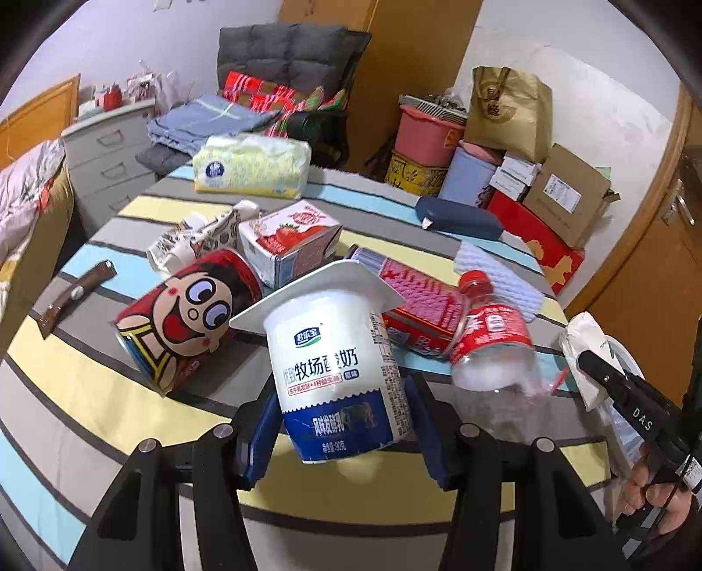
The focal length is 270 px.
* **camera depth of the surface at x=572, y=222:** 57.9 cm
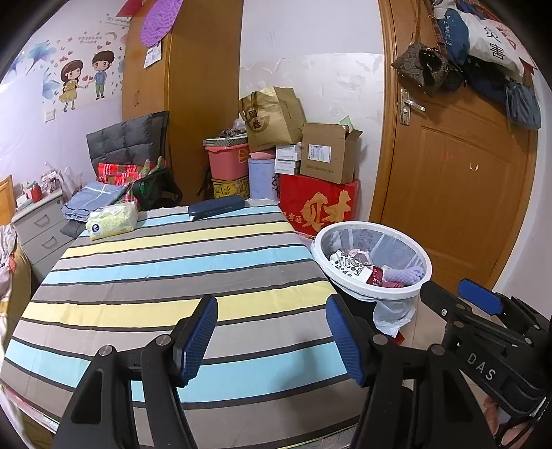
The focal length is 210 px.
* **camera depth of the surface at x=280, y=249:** 37.5 cm
